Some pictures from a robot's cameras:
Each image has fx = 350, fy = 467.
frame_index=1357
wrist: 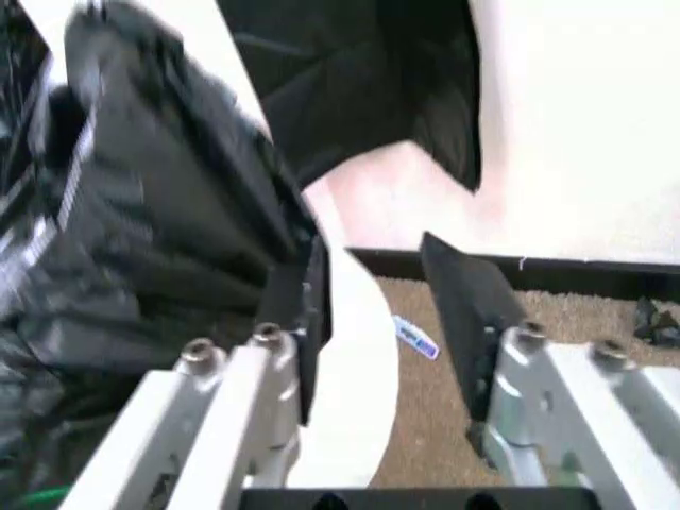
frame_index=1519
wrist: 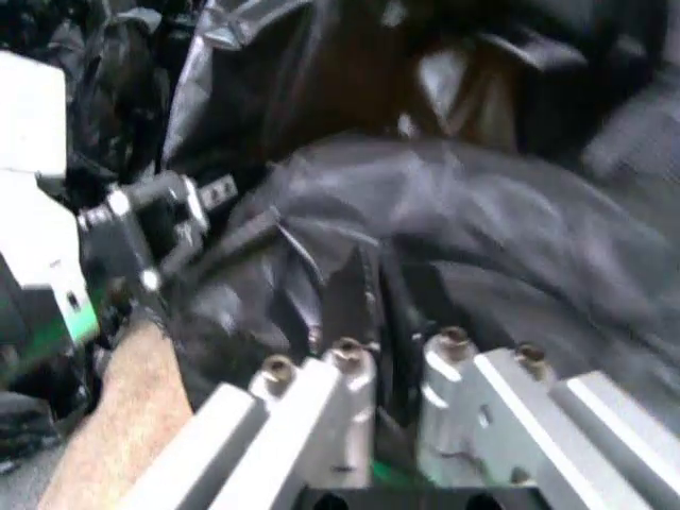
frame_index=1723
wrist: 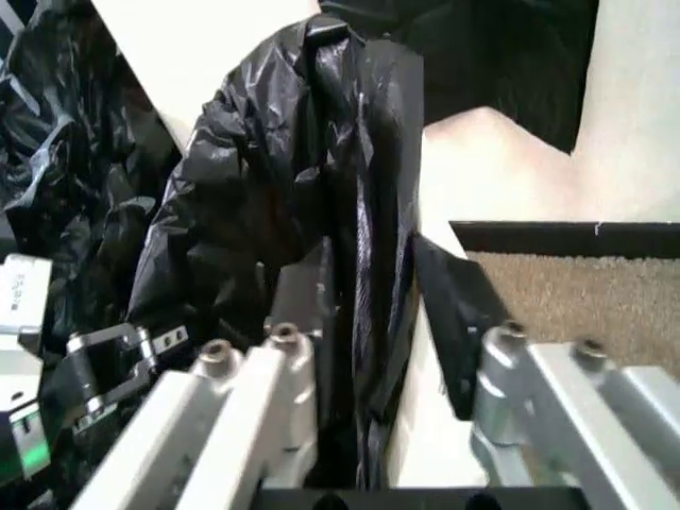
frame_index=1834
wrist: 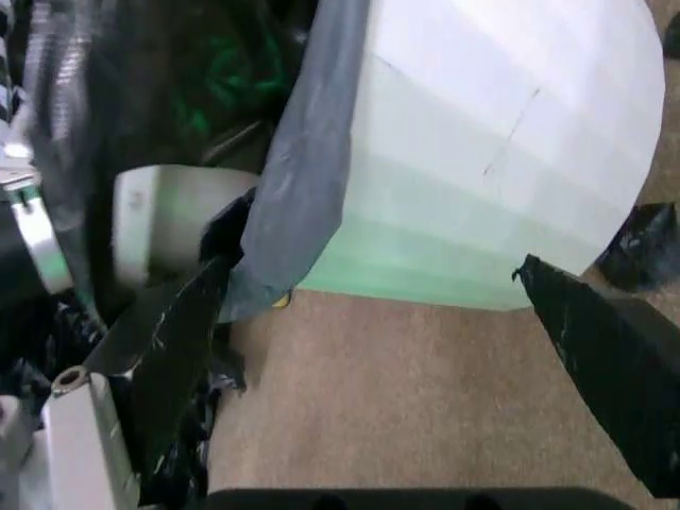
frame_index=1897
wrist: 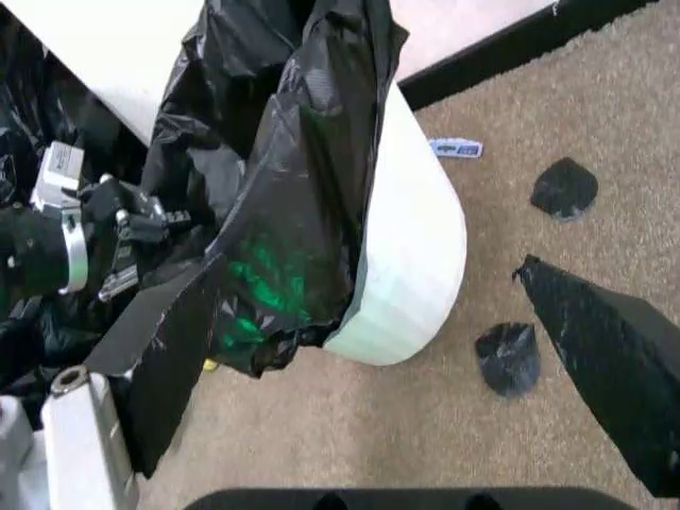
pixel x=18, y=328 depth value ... 24 inches
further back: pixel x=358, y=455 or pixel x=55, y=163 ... Pixel x=358, y=455
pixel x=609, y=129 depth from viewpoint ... 16 inches
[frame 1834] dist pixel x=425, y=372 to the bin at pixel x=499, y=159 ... 12 inches
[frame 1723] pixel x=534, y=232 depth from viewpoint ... 22 inches
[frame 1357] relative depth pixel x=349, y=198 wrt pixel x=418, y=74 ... 8 inches
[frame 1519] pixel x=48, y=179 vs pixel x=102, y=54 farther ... Pixel x=102, y=54
